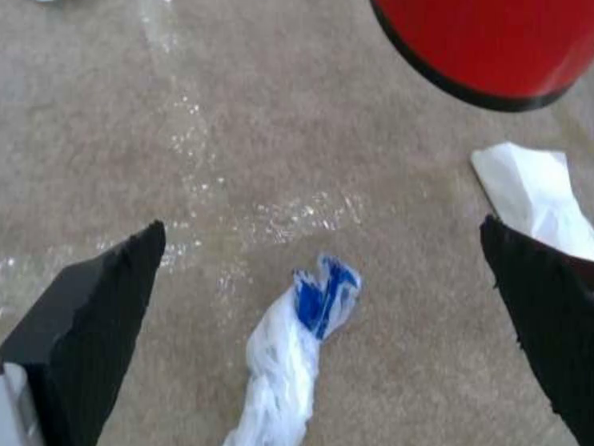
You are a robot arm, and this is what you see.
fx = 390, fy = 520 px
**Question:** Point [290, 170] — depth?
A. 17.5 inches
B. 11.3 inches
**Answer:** A. 17.5 inches

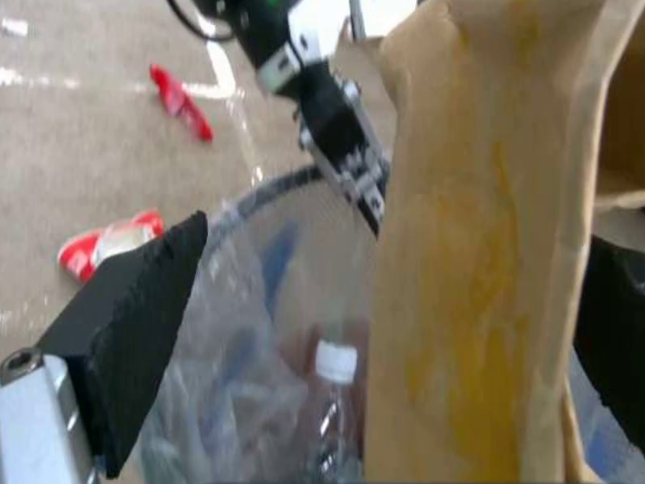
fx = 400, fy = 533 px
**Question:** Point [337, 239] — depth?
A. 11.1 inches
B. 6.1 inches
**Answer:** A. 11.1 inches

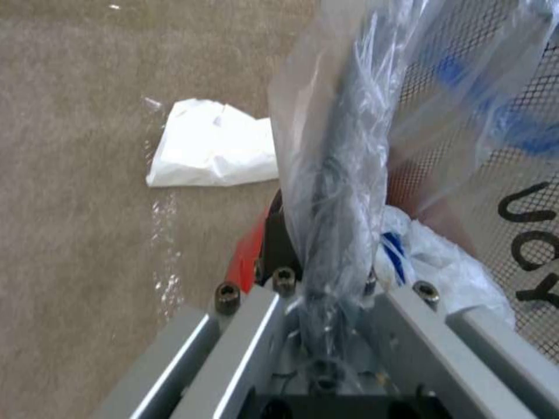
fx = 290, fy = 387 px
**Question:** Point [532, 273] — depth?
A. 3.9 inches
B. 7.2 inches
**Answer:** B. 7.2 inches

